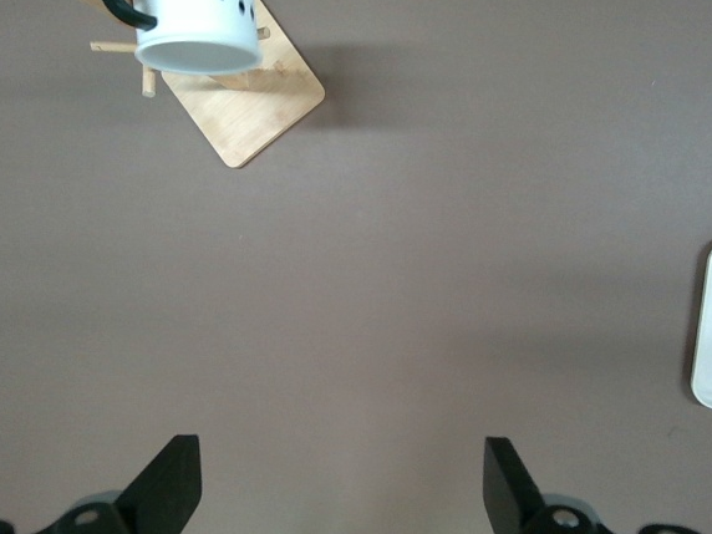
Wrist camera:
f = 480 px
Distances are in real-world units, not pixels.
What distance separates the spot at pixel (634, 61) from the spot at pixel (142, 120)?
roughly 627 millimeters
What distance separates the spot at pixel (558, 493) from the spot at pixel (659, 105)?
roughly 517 millimeters
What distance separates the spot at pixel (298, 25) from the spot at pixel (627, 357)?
roughly 598 millimeters
